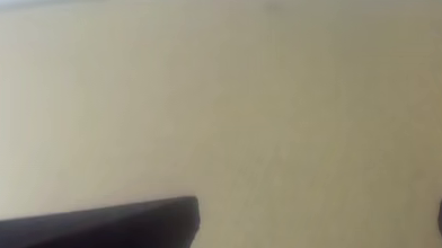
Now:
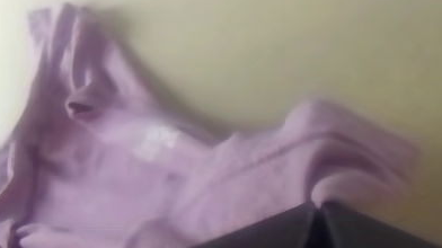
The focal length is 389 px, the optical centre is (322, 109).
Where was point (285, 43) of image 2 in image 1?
[191, 91]
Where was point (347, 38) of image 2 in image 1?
[236, 79]
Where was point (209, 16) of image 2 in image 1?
[129, 82]
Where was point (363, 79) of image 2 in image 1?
[254, 104]
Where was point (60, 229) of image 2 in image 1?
out of view
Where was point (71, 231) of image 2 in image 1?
out of view
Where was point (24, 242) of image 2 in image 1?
out of view
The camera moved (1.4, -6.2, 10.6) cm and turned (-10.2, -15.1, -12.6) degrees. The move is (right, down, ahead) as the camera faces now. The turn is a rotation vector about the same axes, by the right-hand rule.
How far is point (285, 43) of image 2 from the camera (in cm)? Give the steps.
Same point in image 1: (191, 91)
Lens distortion: too large to triangulate
Depth by eye ≈ 35.1 cm
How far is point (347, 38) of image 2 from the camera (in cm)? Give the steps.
Same point in image 1: (236, 79)
Lens distortion: small
Without the rotation = (236, 79) rotated by (10.2, 15.1, 12.6) degrees = (355, 2)
Shift in y = 2 - 38 = -36 px
Pixels from centre = 2 - 109 = -107 px
Depth = (focal length × move down - pixels from centre × move ahead) / shift = (389 × (-6.2) - (-107) × 10.6) / (-36) = (-2411.8 - (-1134.2)) / (-36) = -1277.6 / (-36) = 35.5 cm
